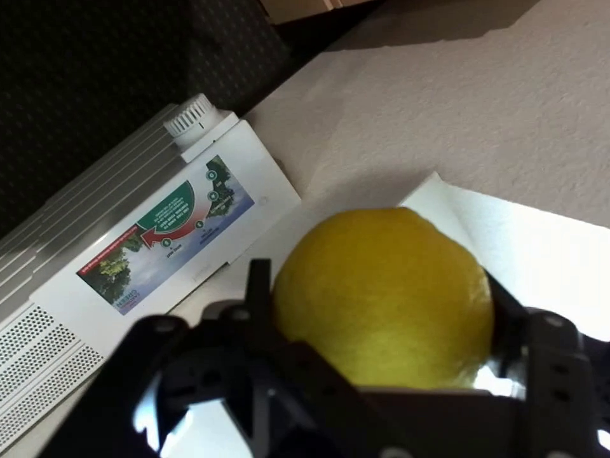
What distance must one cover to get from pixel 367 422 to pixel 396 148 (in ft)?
1.628

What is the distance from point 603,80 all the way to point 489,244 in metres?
0.174

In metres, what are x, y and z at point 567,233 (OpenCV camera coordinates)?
(0.192, 0.003, 0.350)

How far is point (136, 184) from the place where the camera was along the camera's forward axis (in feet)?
1.893

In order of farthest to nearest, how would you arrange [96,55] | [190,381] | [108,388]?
[96,55] → [190,381] → [108,388]

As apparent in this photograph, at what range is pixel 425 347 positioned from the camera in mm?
124

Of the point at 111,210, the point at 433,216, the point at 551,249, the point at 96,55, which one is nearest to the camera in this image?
the point at 551,249

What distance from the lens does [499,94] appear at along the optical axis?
50.6cm

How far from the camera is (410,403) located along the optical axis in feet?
0.310

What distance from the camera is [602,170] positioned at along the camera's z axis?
0.352 meters

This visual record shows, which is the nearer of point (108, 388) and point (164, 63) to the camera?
point (108, 388)

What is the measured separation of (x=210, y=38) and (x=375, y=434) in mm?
1133

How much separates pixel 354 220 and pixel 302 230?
0.388 metres

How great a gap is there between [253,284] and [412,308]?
0.153 ft

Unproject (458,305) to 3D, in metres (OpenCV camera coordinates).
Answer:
(0.042, 0.021, 0.129)

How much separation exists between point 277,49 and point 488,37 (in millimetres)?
631

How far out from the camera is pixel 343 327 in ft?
0.415

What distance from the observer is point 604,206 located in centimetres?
32.9

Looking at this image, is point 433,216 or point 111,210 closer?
point 433,216

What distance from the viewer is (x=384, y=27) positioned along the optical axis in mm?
938

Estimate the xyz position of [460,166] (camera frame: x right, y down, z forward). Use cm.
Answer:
(14.9, -6.0, 45.3)

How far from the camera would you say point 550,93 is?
0.457m

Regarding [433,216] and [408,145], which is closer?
[433,216]
